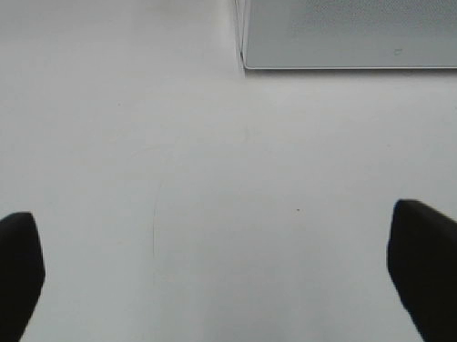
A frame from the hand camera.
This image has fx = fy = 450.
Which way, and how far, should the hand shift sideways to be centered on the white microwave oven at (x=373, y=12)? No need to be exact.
right by 7in
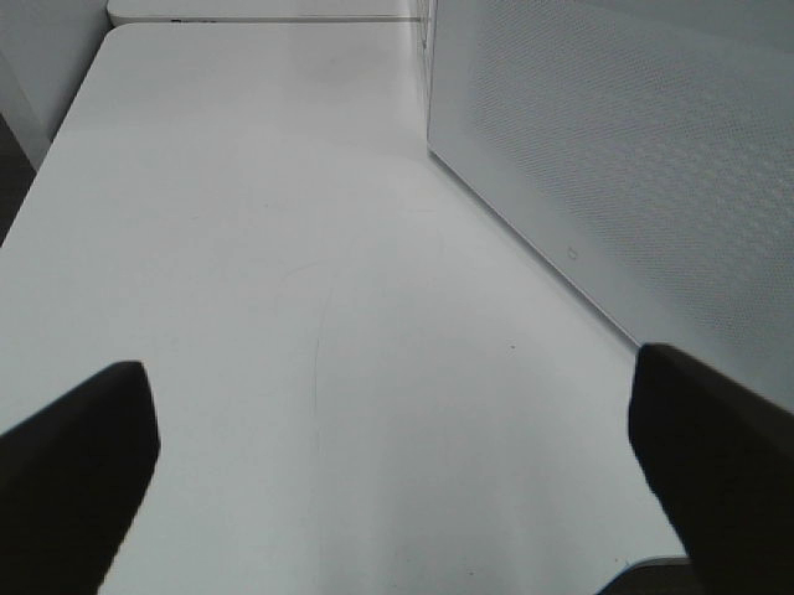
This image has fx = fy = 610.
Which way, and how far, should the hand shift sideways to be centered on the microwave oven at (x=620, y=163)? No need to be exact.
right by 5in
